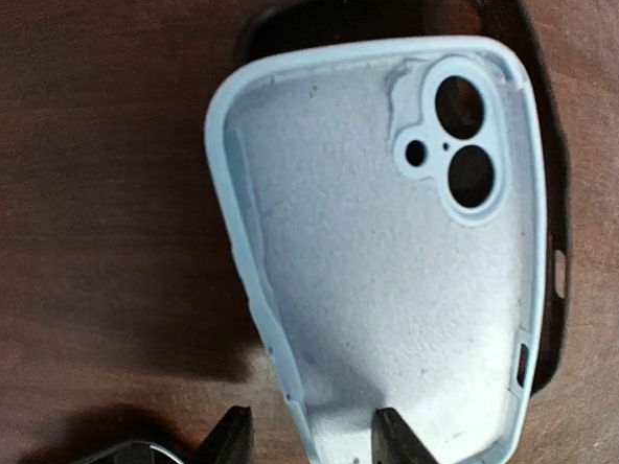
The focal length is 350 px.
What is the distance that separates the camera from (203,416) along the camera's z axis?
106 millimetres

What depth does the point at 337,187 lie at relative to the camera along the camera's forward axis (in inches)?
2.84

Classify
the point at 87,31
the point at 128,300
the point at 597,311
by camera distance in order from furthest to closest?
the point at 597,311, the point at 128,300, the point at 87,31

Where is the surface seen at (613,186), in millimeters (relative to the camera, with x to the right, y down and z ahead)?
(117, -19, 100)

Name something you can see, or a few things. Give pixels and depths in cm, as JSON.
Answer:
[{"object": "black case", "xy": [554, 184], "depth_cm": 9.6}, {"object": "light blue phone case", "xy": [384, 253], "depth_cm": 7.7}]

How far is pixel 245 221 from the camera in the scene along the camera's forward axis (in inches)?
2.74

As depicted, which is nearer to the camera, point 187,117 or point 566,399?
point 187,117

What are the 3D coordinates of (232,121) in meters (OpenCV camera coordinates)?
(-0.015, -0.022, 0.065)

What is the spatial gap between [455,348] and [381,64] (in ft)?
0.245

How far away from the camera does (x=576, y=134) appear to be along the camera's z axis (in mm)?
92

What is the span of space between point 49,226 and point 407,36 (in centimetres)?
10.8

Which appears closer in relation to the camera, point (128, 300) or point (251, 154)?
point (251, 154)

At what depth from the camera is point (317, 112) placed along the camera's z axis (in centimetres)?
6.7

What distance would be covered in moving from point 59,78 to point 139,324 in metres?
0.072

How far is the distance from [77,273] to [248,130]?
0.066m

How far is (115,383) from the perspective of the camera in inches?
3.86

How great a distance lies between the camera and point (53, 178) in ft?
0.252

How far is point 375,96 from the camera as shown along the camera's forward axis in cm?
6.8
